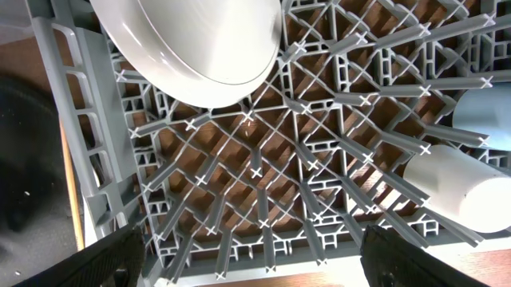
Still short of the grey rack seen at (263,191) after the jaws advance 400 mm straight ahead?
A. Yes B. No
B.

Would the tool's pointing direction hit within 50 mm of the white plate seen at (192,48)?
A. No B. Yes
A.

how much further forward from the gripper tips to the white plate
A. 68 mm B. 23 mm C. 40 mm D. 116 mm
D.

Can you see if the grey rack is left of the fingertips?
A. No B. Yes
A.

Determine if the small white cup is positioned left of the end effector.
A. Yes B. No
B.

